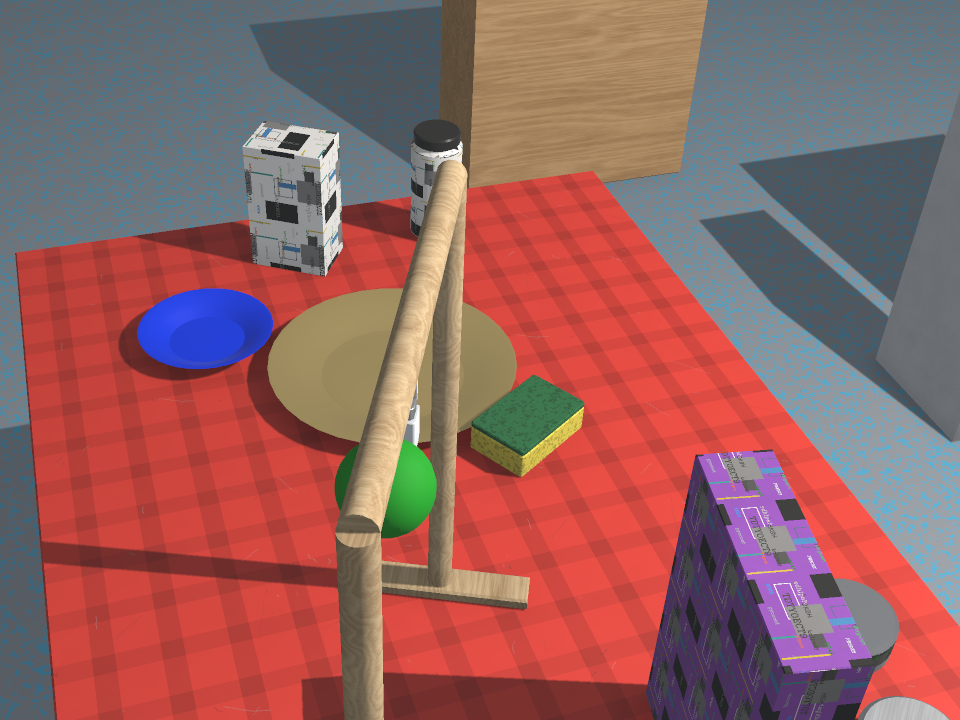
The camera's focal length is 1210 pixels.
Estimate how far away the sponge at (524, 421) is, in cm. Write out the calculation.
Actual size ≈ 7.5 cm
Opposite edges: (504, 397), (550, 452)
Apparent size = √((550 − 504)² + (452 − 397)²) = 72 px
Depth = focal length × actual size / apparent size = 1210 × 7.5 / 72 = 126.0 cm
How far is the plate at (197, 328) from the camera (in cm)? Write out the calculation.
Actual size ≈ 14.6 cm
Opposite edges: (138, 328), (272, 328)
Apparent size = 272 − 138 = 134 px
Depth = focal length × actual size / apparent size = 1210 × 14.6 / 134 = 131.8 cm
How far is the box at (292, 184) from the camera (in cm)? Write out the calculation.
Actual size ≈ 17.3 cm
Opposite edges: (290, 125), (295, 270)
Apparent size = √((295 − 290)² + (270 − 125)²) = 145 px
Depth = focal length × actual size / apparent size = 1210 × 17.3 / 145 = 144.4 cm
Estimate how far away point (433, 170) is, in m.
1.454
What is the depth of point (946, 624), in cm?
108.0
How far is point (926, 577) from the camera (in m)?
2.127
